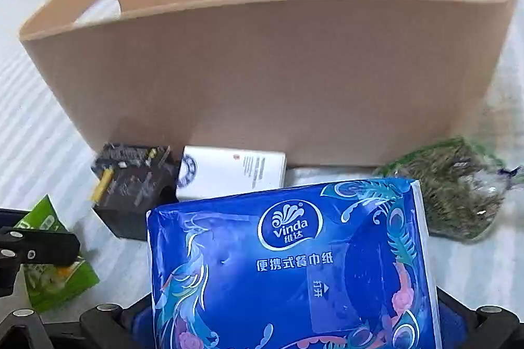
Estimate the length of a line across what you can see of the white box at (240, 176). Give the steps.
Actual span: about 6.0 cm
Edge pixels: (179, 172), (283, 179)
Span in the image = sqrt((283 - 179)^2 + (179 - 172)^2) = 104 px
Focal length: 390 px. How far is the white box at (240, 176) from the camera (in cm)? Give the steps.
Depth = focal length * actual span / span in the image = 390 * 6.0 / 104 = 22.5 cm
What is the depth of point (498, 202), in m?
0.178
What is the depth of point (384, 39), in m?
0.152
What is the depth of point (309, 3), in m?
0.140
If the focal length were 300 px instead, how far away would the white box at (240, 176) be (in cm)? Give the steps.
Depth = focal length * actual span / span in the image = 300 * 6.0 / 104 = 17.3 cm
